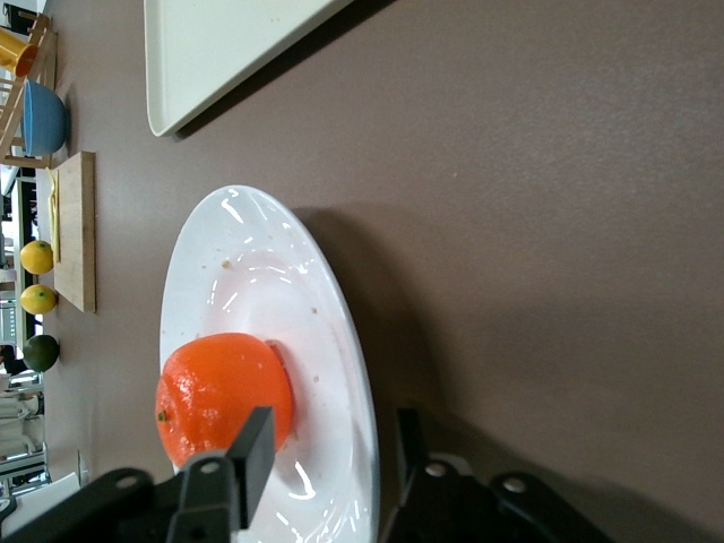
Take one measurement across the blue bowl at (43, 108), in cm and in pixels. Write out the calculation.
Real span ≈ 11.6 cm
Edge pixels: (45, 87), (45, 154)
Span in pixels = 154 − 87 = 67 px
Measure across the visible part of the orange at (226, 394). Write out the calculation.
Real span ≈ 6.6 cm
Edge pixels: (156, 407), (288, 384)
Span in pixels = √((288 − 156)² + (407 − 384)²) = 134 px
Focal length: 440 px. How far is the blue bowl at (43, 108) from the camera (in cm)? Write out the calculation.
Depth = focal length × real span ÷ span in pixels = 440 × 11.6 ÷ 67 = 76.2 cm
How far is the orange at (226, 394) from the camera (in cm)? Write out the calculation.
Depth = focal length × real span ÷ span in pixels = 440 × 6.6 ÷ 134 = 21.7 cm
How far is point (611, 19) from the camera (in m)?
0.120
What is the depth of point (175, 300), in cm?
29.8
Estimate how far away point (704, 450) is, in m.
0.107
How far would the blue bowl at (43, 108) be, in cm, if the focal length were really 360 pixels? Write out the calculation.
Depth = focal length × real span ÷ span in pixels = 360 × 11.6 ÷ 67 = 62.3 cm
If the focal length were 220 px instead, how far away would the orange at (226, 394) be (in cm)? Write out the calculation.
Depth = focal length × real span ÷ span in pixels = 220 × 6.6 ÷ 134 = 10.8 cm
